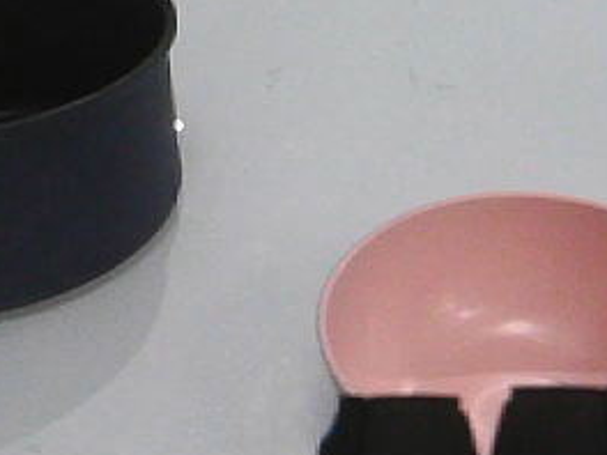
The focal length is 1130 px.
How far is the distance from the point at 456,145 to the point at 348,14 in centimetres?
15.8

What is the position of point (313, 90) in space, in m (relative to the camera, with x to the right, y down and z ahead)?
(0.005, -0.071, 0.590)

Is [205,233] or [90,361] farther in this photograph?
[205,233]

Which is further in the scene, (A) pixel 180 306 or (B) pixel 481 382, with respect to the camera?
(A) pixel 180 306

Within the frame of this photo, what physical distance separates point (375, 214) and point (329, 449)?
0.39m

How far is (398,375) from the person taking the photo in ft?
1.27

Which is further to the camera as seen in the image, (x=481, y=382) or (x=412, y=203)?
(x=412, y=203)

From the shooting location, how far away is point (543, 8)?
2.188 ft

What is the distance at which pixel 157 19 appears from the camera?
0.48 metres

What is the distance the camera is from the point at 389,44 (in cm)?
63.3

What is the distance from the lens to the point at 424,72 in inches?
23.76

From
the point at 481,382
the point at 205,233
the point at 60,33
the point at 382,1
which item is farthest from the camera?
the point at 382,1

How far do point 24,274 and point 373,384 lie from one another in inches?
5.85

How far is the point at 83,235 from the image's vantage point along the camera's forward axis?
44.8 cm

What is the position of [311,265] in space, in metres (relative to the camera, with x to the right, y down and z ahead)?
(0.003, 0.016, 0.471)

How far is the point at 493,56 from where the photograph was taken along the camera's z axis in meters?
0.62

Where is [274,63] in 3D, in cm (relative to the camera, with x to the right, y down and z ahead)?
(-1.6, -8.9, 61.8)

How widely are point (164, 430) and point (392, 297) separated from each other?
0.09m

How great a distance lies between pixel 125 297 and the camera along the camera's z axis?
0.46 meters

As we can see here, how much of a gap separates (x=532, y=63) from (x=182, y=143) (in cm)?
19.8

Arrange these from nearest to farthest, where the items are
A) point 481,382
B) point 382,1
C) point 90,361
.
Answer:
point 481,382 → point 90,361 → point 382,1

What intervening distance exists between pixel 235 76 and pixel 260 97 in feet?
0.08

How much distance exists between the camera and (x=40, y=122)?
1.329ft
